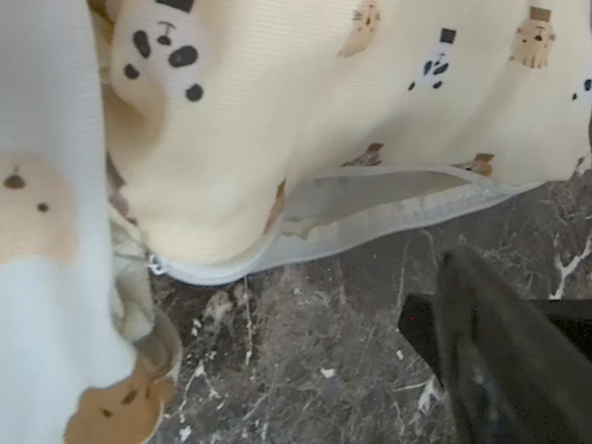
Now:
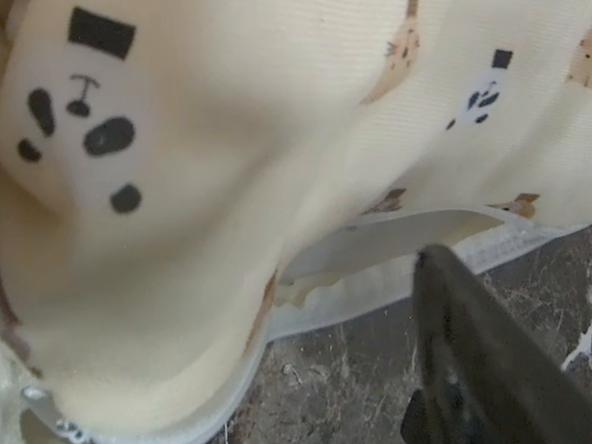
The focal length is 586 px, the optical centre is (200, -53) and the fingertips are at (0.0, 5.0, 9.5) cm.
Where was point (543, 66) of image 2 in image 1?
[487, 46]
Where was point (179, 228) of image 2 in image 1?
[226, 116]
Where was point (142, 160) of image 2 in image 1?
[203, 70]
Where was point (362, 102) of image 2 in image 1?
[340, 53]
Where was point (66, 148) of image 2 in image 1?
[158, 63]
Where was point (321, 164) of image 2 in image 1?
[316, 98]
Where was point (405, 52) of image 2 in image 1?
[369, 21]
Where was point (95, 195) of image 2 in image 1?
[176, 90]
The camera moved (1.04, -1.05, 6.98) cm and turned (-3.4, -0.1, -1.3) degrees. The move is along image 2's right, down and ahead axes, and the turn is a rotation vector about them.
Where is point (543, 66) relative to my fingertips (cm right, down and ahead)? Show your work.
Match in image 1: (487, 46)
Lens distortion: small
Without the rotation = (487, 46) rotated by (3.4, 0.1, 1.3) degrees = (484, 17)
Shift in x = 484 − 543 = -59 px
Pixels from centre = 484 − 200 = 284 px
Depth = (focal length × move right − pixels from centre × move ahead) ÷ shift = (586 × 1.04 − 284 × 6.98) ÷ (-59) = (609.44 − 1982.32) ÷ (-59) = -1372.88 ÷ (-59) = 23.3 cm
Right of the camera ≈ 13.7 cm
Down from the camera ≈ 4.4 cm
From the fingertips = (right, down, depth) − fingertips = (13.7, 4.4, 23.3) − (0.0, 5.0, 9.5) = (13.7, -0.6, 13.8) cm
Would the fingertips close on that exact spot? no
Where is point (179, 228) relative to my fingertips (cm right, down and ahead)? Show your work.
Match in image 1: (226, 116)
Lens distortion: small
Without the rotation = (226, 116) rotated by (3.4, 0.1, 1.3) degrees = (223, 79)
Shift in y = 79 − 228 = -149 px
Pixels from centre = 79 − (-53) = 132 px
Depth = (focal length × move down − pixels from centre × move ahead) ÷ shift = (586 × (-1.05) − 132 × 6.98) ÷ (-149) = (-615.3 − 921.36) ÷ (-149) = -1536.66 ÷ (-149) = 10.3 cm
Right of the camera ≈ -0.4 cm
Down from the camera ≈ 4.6 cm
From the fingertips = (right, down, depth) − fingertips = (-0.4, 4.6, 10.3) − (0.0, 5.0, 9.5) = (-0.4, -0.4, 0.8) cm
Would the fingertips close on that exact spot? maybe
